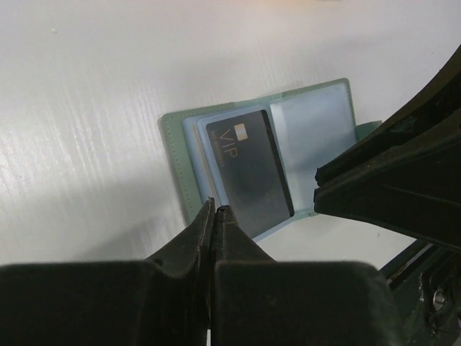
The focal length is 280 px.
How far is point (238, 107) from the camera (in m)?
0.201
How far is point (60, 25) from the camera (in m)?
0.158
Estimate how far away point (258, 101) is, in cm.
21.5
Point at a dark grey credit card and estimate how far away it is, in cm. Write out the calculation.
Pixel: (242, 140)
Edge pixels: (235, 117), (268, 228)
Size in pixels = √((268 - 235)² + (228 - 117)²) = 116 px
Real size ≈ 8.4 cm
Distance = focal length × real size / size in pixels = 280 × 8.4 / 116 = 20.3 cm
